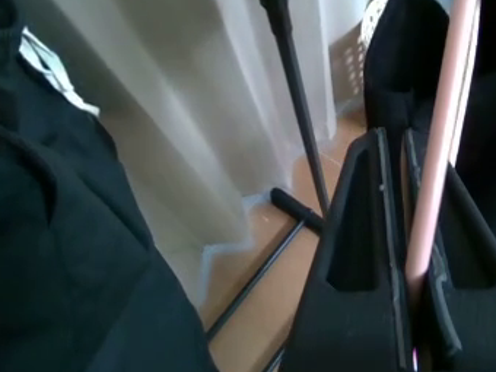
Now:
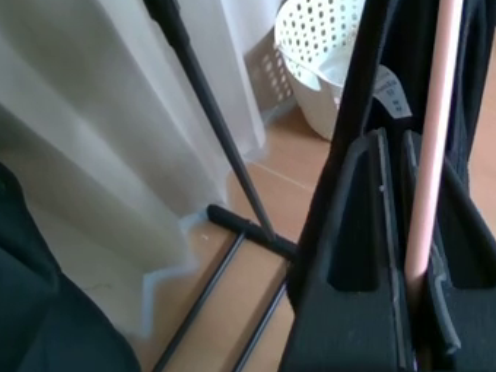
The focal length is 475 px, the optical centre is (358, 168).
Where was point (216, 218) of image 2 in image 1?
[278, 201]
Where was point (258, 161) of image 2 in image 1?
[326, 151]
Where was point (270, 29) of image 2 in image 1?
[357, 24]
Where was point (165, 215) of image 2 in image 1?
[232, 192]
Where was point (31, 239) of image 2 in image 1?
[133, 207]
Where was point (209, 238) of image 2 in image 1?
[269, 220]
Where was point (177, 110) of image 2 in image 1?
[261, 94]
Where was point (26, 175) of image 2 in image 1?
[121, 140]
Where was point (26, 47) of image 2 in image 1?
[139, 20]
